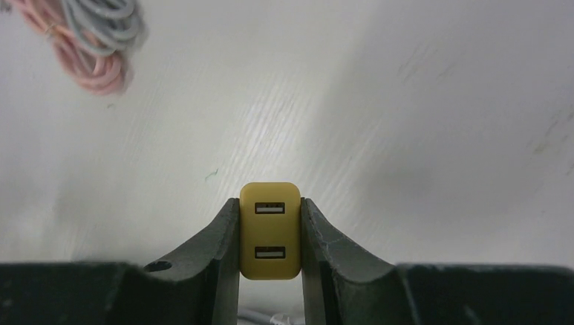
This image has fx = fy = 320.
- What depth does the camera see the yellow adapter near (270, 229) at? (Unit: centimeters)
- Approximately 13.3 centimeters
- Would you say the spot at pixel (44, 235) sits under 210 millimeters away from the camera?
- No
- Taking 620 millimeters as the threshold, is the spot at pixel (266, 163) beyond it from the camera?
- No
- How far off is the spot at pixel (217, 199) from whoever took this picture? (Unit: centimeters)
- Approximately 28.7 centimeters
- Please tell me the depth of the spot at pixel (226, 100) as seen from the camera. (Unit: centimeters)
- Approximately 27.3 centimeters
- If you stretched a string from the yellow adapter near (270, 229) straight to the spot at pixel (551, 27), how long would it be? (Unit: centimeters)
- Approximately 20.2 centimeters
